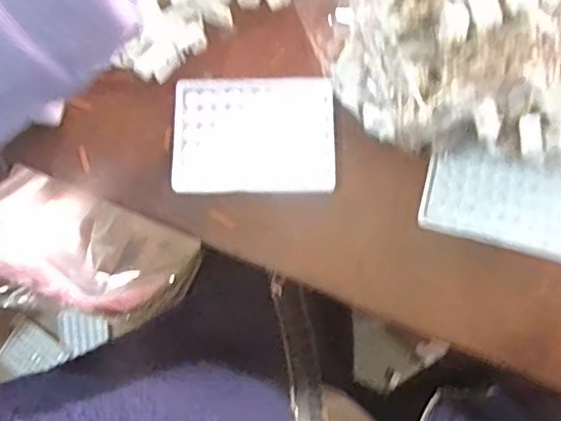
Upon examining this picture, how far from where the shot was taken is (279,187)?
468 millimetres

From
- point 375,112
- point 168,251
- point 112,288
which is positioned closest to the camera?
point 375,112

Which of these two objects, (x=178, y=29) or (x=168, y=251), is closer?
(x=178, y=29)

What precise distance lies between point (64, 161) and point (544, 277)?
15.39 inches

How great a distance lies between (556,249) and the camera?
43.8 cm

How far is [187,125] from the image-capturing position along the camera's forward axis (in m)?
0.478

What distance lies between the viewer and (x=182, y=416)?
304 millimetres

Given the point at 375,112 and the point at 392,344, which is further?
the point at 392,344

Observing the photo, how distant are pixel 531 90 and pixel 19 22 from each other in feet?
1.106

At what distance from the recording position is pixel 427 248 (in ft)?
1.468

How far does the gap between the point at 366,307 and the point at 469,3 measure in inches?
9.19

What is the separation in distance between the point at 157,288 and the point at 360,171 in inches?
19.24

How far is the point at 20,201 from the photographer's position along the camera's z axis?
0.943m

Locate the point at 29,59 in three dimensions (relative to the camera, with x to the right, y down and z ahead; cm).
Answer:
(-13.3, -8.0, 30.6)

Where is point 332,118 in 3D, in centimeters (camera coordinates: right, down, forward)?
(4.3, -7.7, 47.7)

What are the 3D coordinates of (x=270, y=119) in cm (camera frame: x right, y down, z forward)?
(-0.9, -7.7, 48.3)

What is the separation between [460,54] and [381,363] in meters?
0.866

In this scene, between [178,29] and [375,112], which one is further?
[178,29]

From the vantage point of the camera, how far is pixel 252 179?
0.470 metres

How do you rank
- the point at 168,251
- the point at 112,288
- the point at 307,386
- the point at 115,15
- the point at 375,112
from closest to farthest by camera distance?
the point at 115,15 → the point at 375,112 → the point at 307,386 → the point at 112,288 → the point at 168,251

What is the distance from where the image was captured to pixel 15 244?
91.6 cm

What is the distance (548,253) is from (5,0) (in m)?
0.396

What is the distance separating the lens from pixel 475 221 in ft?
1.472
